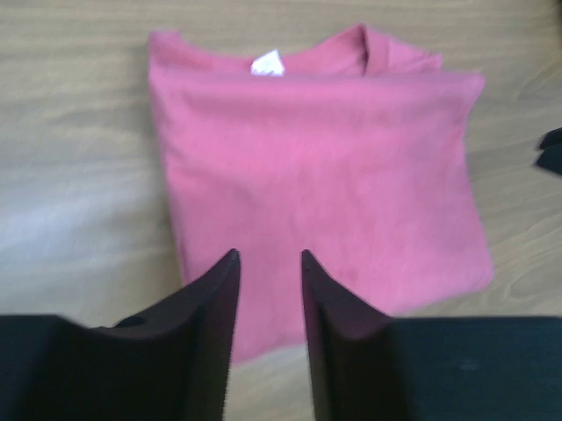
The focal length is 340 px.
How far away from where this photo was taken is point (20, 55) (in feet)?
0.653

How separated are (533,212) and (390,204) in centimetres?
21.3

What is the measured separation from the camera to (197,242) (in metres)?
0.213

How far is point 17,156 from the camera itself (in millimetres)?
197

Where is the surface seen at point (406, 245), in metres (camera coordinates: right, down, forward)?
(0.099, 0.025, 0.276)

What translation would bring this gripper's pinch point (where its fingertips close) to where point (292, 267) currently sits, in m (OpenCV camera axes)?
(0.013, 0.017, 0.087)

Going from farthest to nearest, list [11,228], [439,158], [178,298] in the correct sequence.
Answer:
[439,158] → [11,228] → [178,298]

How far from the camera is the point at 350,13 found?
0.940ft

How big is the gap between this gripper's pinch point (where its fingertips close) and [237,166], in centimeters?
9.9

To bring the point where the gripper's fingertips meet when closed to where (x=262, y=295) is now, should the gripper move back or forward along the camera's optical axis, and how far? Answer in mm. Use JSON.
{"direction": "forward", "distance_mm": 76}

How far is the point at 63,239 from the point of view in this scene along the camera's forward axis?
20.6 centimetres

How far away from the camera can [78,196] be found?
20.9 cm

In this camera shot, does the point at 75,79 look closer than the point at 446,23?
Yes

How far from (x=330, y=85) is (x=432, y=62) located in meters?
0.114

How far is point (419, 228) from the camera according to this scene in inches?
11.16

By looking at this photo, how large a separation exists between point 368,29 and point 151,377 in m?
0.296

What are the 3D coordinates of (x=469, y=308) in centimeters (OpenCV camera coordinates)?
(18.2, 9.1, 33.3)

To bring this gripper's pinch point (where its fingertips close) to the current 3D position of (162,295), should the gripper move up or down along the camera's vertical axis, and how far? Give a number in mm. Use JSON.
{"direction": "down", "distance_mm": 34}

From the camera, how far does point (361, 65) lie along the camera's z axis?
0.279 m

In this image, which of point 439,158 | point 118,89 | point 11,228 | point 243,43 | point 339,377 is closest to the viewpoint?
point 339,377

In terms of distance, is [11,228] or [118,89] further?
[118,89]

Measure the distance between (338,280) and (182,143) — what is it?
141mm

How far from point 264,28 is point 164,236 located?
17.0 centimetres

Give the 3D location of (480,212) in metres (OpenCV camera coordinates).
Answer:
(0.197, -0.002, 0.341)

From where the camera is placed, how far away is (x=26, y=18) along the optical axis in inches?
7.90

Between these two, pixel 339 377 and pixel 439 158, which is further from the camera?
pixel 439 158

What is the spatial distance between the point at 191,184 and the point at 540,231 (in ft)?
1.243
